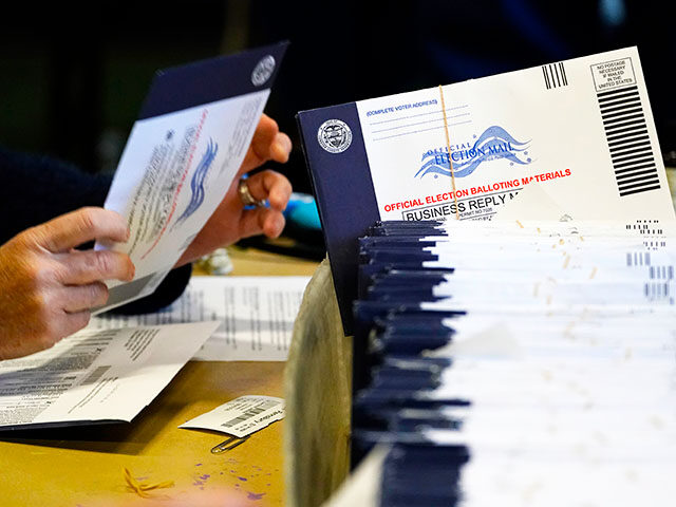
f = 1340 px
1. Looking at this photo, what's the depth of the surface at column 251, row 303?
111.4cm
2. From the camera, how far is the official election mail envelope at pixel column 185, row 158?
92.0cm
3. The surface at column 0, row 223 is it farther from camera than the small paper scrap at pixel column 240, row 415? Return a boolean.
True
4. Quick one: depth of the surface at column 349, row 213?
77.7cm
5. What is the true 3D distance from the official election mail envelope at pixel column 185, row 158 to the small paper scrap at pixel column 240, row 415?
18.1cm
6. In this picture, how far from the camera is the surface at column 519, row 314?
66.8cm
